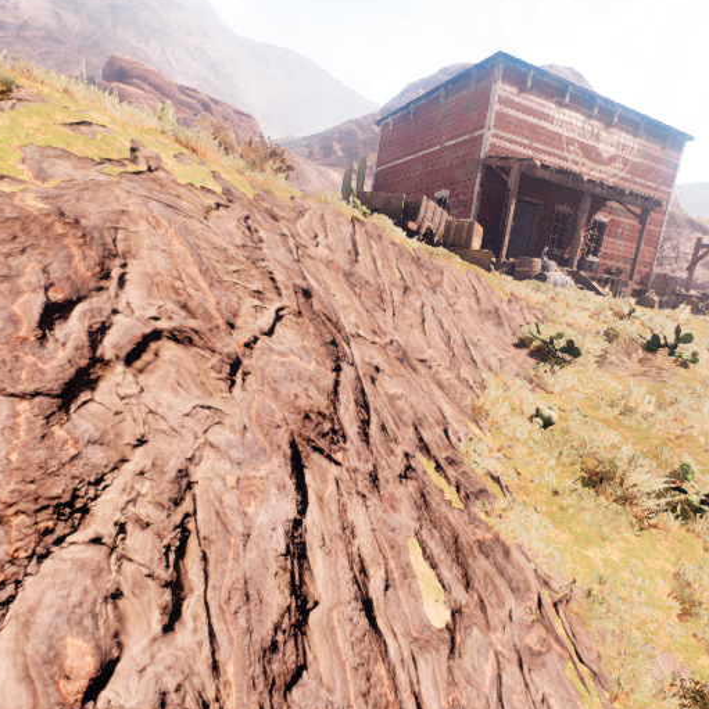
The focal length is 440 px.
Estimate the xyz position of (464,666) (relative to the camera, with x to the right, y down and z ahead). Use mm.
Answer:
(513, 1463, 2028)

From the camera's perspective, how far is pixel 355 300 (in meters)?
4.76

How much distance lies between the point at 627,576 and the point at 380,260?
439 cm

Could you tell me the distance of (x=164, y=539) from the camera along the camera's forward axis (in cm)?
138

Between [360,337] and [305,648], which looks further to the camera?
[360,337]

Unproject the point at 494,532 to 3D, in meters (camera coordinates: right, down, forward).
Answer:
(0.96, 1.21, 2.98)

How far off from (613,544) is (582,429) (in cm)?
197

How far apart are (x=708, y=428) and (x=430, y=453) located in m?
4.33

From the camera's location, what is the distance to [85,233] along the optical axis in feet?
6.79

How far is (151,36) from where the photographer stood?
77.9 m

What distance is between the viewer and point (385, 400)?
141 inches

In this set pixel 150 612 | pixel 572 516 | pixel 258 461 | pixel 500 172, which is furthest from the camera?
pixel 500 172

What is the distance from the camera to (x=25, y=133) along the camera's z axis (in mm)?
2814

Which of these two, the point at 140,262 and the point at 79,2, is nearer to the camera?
the point at 140,262

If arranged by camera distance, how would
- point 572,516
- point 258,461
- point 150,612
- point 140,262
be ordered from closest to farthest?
point 150,612, point 258,461, point 140,262, point 572,516

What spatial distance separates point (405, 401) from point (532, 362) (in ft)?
11.6

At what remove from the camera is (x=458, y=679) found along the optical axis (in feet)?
6.41

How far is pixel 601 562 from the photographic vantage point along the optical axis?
10.6 feet

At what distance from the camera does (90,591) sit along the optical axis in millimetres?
1175

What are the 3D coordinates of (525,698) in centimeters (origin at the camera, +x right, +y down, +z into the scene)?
(83, 168, 211)

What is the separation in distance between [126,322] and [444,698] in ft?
6.86

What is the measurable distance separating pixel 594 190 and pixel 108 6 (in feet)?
309

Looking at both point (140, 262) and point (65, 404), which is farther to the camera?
point (140, 262)
